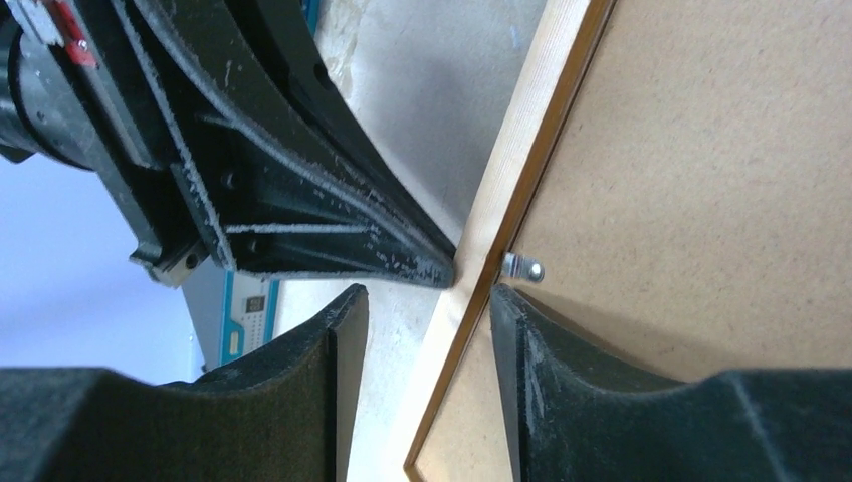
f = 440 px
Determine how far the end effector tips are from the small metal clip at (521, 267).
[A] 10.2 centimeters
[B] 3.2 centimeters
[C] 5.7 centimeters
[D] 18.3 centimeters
[B]

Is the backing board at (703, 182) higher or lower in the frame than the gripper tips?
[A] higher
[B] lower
[A]

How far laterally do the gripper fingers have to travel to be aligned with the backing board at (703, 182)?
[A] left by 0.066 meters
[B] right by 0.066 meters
[B]

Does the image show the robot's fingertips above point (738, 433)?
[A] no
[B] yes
[B]

